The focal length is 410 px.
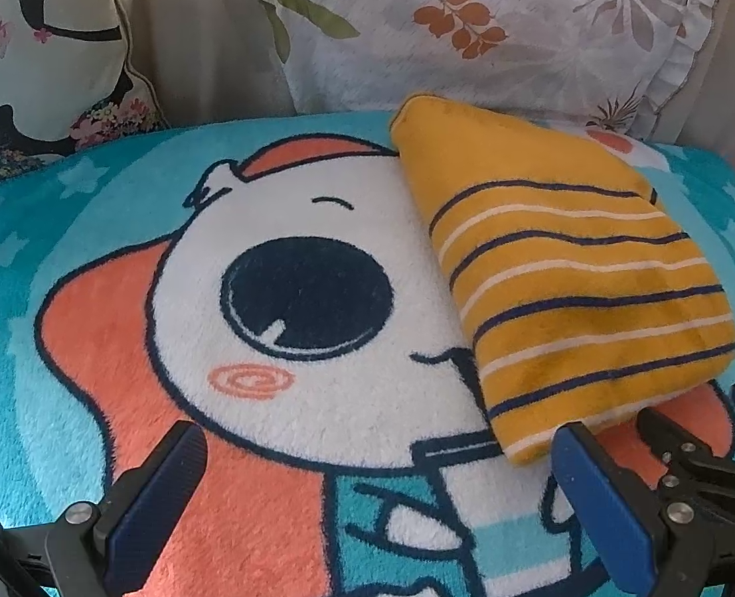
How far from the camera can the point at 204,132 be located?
0.35 metres

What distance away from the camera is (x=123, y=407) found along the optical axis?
8.16 inches

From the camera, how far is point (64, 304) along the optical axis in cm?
24.3

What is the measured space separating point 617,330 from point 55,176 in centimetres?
49.1

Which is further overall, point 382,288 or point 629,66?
point 629,66

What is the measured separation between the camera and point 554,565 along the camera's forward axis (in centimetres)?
17.0

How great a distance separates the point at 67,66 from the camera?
226mm

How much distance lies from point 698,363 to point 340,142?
1.090 feet

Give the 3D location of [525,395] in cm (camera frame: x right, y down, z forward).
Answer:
(7.3, 4.5, 17.6)

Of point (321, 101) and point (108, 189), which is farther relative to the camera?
point (321, 101)

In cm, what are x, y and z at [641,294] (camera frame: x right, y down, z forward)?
(16.3, -0.3, 20.5)

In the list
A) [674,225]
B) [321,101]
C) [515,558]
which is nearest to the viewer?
[515,558]

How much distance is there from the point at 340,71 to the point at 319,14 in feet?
0.22

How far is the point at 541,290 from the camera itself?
19.1 cm

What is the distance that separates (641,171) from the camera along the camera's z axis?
1.147 ft

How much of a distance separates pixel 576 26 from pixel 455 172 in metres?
0.23

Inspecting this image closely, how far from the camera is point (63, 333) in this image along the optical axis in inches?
9.11

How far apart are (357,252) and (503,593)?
229 millimetres

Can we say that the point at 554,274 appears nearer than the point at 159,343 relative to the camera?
Yes

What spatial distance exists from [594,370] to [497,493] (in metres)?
0.08

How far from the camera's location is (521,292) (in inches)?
7.57

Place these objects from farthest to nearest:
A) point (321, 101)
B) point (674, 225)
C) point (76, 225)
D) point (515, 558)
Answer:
1. point (321, 101)
2. point (76, 225)
3. point (674, 225)
4. point (515, 558)

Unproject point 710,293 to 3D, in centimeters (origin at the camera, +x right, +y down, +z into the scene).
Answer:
(23.1, -0.5, 20.4)
